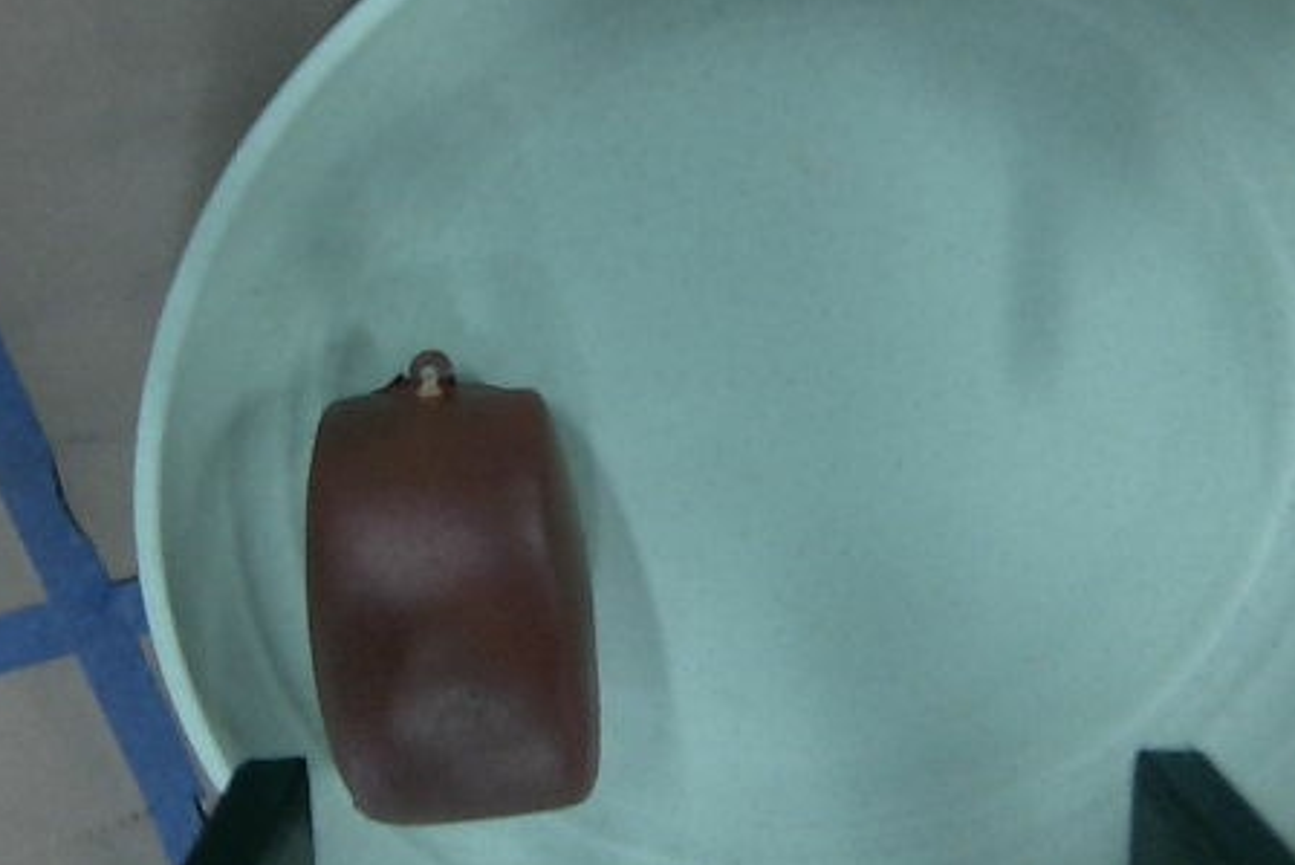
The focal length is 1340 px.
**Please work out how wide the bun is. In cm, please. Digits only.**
3.6

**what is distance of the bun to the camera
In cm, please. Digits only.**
16.9

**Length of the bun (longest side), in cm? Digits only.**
5.7

